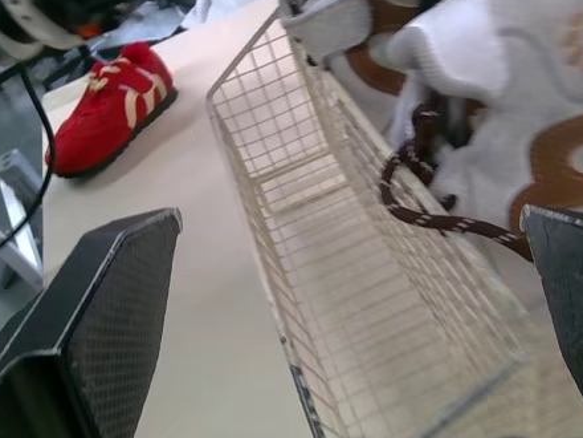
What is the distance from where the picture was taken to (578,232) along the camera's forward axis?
0.264 ft

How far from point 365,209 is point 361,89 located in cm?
15.0

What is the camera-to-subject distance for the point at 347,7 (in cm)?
20.5

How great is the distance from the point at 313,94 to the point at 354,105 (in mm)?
150

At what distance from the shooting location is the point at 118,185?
50.2 centimetres

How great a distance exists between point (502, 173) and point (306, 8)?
0.361 feet

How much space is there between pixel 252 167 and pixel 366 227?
124 mm

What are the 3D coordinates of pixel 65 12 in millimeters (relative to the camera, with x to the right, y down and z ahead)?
(-123, -112, 283)

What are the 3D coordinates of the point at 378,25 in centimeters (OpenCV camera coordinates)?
(3.6, -8.1, 21.2)

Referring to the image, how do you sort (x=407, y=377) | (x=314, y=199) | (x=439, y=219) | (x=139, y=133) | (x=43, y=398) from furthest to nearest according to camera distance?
(x=139, y=133) → (x=314, y=199) → (x=407, y=377) → (x=439, y=219) → (x=43, y=398)

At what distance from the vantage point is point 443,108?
16.4 centimetres

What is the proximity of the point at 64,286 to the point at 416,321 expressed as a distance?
25.9 cm

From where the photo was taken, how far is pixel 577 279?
0.08m

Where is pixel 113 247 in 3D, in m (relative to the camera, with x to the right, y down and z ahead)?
(-0.026, 0.004, 0.077)

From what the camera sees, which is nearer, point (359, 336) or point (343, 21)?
point (343, 21)

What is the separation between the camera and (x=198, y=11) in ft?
3.97

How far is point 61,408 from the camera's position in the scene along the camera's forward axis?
6.5 centimetres

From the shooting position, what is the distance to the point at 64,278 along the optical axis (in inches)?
2.81

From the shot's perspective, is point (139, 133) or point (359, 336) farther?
point (139, 133)

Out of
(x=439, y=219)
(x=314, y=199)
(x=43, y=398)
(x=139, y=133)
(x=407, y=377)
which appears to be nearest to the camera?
(x=43, y=398)

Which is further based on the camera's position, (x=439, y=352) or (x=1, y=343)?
(x=439, y=352)

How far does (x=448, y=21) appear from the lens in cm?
13.9

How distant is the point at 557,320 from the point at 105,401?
7.3 cm
